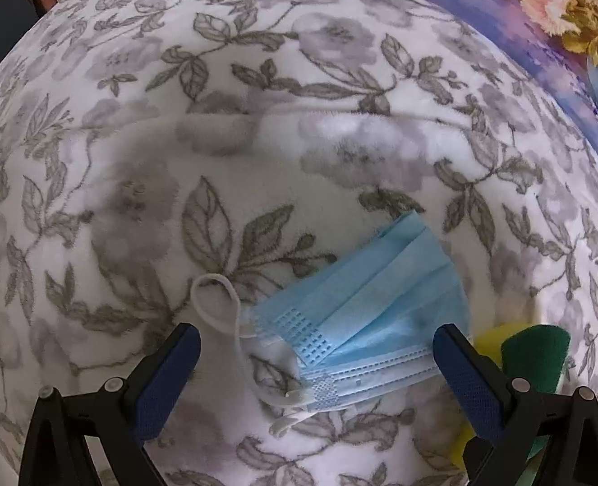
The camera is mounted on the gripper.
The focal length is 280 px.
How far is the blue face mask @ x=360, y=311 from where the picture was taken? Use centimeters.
10.1
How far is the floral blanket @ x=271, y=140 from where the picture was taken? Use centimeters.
13.6
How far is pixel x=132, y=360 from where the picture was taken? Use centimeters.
11.9
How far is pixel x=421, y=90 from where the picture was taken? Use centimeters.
16.2
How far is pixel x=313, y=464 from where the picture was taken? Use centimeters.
11.5
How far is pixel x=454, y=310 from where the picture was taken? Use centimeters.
11.3
